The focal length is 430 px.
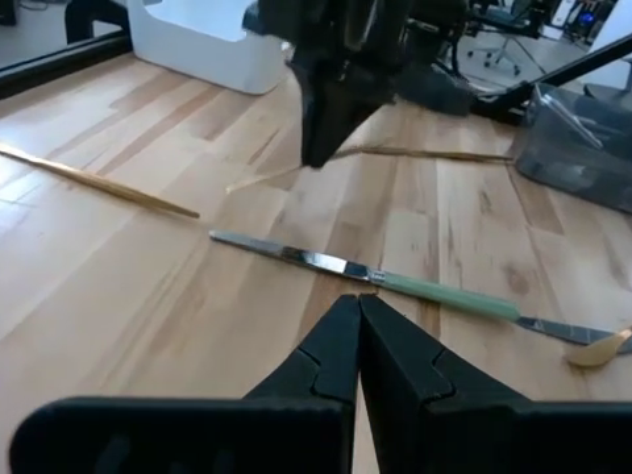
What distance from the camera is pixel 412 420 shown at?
0.208 feet

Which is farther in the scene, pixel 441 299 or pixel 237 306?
pixel 441 299

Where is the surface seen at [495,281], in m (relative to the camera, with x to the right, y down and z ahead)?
(0.141, 0.035, 0.332)

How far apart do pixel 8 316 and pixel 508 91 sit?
677 mm

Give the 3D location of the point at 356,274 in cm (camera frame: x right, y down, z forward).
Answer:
(2.8, 2.6, 29.9)

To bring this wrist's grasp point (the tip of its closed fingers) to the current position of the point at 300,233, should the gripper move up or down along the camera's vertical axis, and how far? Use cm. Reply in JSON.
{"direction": "up", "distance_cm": 2.3}

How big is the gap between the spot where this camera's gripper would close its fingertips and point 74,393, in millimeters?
159

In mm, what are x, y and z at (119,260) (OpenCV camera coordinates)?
(-122, 14, 266)

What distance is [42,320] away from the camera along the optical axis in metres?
0.221

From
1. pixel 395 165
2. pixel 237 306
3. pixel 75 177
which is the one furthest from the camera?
pixel 395 165

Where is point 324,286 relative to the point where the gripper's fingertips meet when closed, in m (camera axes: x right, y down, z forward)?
(-0.006, 0.013, 0.178)

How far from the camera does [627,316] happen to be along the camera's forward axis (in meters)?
0.332

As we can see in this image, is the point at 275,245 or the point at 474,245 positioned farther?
the point at 474,245

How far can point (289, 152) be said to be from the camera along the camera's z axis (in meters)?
0.428

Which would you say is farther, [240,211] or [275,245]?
[240,211]

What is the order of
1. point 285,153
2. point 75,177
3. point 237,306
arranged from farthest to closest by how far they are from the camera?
point 285,153 > point 75,177 > point 237,306

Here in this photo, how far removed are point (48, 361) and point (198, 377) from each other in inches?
2.79

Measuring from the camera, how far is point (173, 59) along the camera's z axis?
1.663ft

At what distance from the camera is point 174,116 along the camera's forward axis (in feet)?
1.418

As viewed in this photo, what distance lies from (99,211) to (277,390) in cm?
28.0

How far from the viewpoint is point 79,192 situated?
30.7 cm

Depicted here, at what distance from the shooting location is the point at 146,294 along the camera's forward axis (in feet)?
0.820

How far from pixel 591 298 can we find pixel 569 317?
0.045m

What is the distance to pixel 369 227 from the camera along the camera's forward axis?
13.98 inches

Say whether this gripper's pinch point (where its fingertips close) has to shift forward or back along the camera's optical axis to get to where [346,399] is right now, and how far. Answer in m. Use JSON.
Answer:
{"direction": "back", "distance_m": 0.051}

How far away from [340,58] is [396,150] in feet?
0.715

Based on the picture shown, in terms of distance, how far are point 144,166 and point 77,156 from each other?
0.051 m
